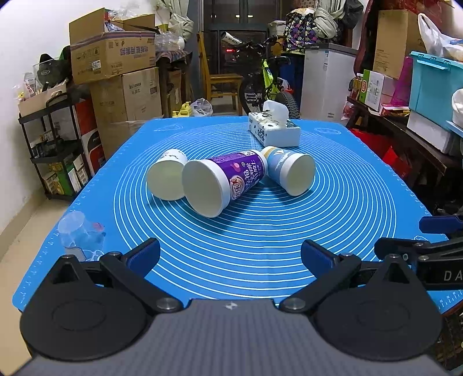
Is the blue mat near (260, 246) nearer the camera than the white cup near (168, 176), or is it the reverse? blue mat
Work out how far the white cup near (168, 176) is from the light blue cup near (289, 169). Answer in centimetres. Digits only. 17.9
How much is the distance from the tissue box near (273, 129) to the purple printed cup near (229, 178)? Answer in centimetres. Digits only. 24.2
Which is farther away in this picture, the light blue cup near (289, 169) or the tissue box? tissue box
